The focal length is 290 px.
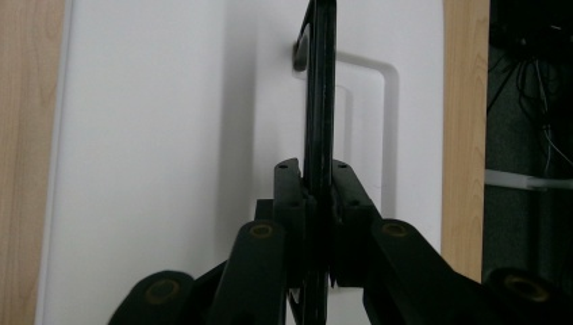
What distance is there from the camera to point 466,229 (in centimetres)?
37.8

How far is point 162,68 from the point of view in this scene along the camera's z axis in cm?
22.0

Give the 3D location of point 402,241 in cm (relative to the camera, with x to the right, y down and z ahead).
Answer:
(2.6, 1.8, 6.6)

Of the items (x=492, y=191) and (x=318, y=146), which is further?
(x=492, y=191)

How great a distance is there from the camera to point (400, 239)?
6.7 centimetres

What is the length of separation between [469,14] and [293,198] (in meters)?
0.421

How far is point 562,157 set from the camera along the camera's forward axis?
4.729 ft

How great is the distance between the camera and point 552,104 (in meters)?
1.321

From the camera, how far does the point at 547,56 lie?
1289 mm

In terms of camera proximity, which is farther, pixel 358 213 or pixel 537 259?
pixel 537 259

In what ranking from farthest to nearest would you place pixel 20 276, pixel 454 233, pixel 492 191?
pixel 492 191 → pixel 454 233 → pixel 20 276

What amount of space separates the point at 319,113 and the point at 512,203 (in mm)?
1632

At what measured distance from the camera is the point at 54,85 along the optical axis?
0.720 ft

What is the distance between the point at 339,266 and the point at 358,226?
12mm

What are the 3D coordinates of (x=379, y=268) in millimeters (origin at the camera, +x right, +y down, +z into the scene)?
(21, 24, 65)

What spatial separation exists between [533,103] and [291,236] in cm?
176.2

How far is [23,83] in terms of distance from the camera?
0.213 metres

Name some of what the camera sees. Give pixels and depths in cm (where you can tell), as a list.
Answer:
- handle (319, 102): 9.2 cm
- white lid (147, 136)
